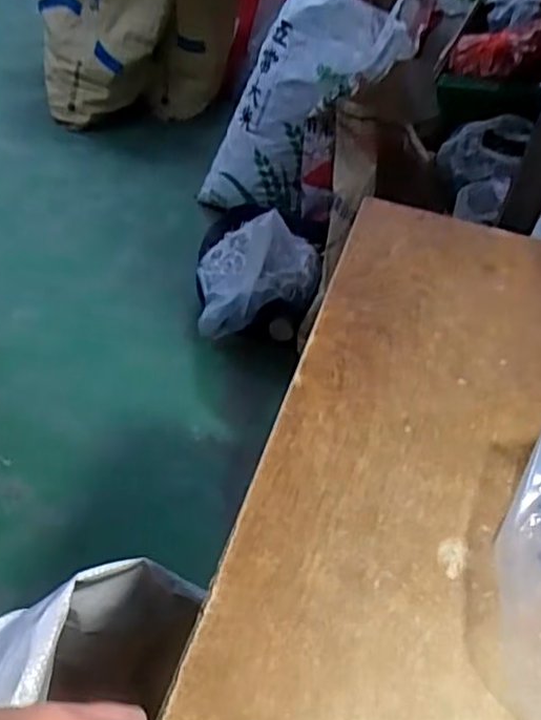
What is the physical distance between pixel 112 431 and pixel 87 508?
0.20 metres

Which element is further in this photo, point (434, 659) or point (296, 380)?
point (296, 380)

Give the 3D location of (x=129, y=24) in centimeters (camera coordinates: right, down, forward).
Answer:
(-42.8, -99.1, 217.9)

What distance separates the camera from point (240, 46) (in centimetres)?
234.2

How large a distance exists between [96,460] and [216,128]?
4.661ft

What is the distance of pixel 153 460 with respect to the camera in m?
1.40

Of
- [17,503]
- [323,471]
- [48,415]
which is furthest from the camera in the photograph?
[48,415]

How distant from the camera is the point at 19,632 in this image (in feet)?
1.62

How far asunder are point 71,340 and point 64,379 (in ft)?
0.52

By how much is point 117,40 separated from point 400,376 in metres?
2.09

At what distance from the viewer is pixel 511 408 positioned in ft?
1.79

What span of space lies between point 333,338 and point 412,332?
0.07 meters

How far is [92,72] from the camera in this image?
2.32m

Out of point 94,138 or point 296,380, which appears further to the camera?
point 94,138

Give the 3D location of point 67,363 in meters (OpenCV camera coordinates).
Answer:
(-0.482, 0.010, 1.611)

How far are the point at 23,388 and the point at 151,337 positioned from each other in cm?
33.9

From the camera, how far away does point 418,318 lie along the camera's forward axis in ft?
2.00

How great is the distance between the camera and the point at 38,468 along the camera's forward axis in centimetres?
135.6

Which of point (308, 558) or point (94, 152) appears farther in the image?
point (94, 152)

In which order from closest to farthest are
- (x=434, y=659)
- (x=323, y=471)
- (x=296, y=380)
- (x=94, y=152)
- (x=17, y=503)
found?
(x=434, y=659) → (x=323, y=471) → (x=296, y=380) → (x=17, y=503) → (x=94, y=152)

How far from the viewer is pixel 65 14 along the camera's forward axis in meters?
2.25

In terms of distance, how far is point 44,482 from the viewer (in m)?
1.33

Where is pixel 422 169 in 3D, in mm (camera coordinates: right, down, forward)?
(259, -322, 1276)
